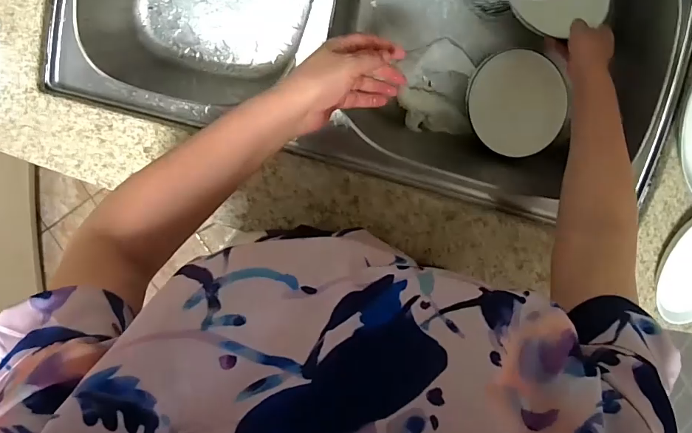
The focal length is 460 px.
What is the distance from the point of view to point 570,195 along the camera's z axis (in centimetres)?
41.2

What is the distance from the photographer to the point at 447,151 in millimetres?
611

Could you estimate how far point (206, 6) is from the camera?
582 mm

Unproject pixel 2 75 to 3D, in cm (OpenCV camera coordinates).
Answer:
(-45.4, -17.8, 45.7)

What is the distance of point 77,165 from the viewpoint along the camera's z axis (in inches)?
20.00

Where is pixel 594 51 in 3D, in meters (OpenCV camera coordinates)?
(0.290, -0.176, 0.440)

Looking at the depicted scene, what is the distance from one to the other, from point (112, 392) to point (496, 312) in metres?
0.209

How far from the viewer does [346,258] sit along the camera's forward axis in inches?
11.89

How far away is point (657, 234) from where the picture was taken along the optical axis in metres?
0.508

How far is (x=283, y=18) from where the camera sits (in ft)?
1.944

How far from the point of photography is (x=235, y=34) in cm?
60.1

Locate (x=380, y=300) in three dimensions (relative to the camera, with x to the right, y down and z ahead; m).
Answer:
(0.022, 0.053, 0.283)

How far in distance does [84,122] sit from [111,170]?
0.229 ft

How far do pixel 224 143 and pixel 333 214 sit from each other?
7.31 inches

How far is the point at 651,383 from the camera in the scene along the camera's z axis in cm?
21.7

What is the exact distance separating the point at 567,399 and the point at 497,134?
44.3 cm
